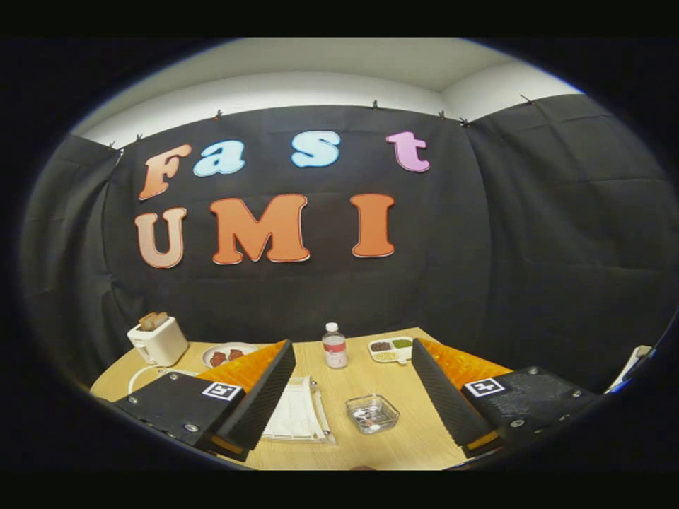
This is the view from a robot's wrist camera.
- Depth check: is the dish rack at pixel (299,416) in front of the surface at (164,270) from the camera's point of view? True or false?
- True.
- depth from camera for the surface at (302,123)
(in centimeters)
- 72.4 cm.
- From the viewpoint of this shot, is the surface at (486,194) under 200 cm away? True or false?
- True.
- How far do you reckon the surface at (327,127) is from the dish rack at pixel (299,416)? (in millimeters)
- 1048 mm.
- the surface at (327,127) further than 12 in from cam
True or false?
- True.
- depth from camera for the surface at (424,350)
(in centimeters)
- 11.7 cm.
